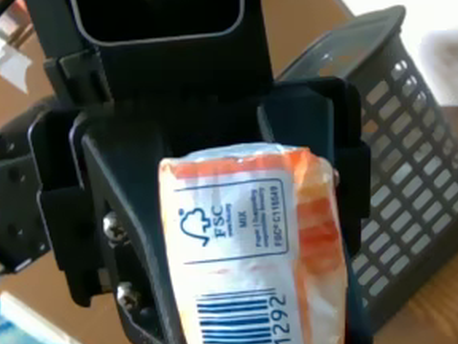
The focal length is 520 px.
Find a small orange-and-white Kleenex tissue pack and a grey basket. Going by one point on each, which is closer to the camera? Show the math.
Small orange-and-white Kleenex tissue pack: pixel (255, 247), depth ~ 7.1 cm
Grey basket: pixel (431, 209), depth ~ 61.6 cm
Comparison: 7.1 < 61.6
Closer to the camera: small orange-and-white Kleenex tissue pack
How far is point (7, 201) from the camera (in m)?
0.225
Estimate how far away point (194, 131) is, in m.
0.140
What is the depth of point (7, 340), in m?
0.948
